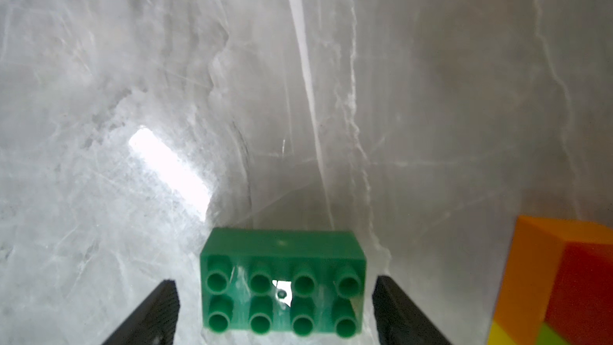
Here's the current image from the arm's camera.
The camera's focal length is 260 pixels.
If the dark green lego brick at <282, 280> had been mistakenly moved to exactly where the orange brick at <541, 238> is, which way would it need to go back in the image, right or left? Left
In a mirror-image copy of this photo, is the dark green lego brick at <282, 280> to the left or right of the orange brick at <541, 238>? Right
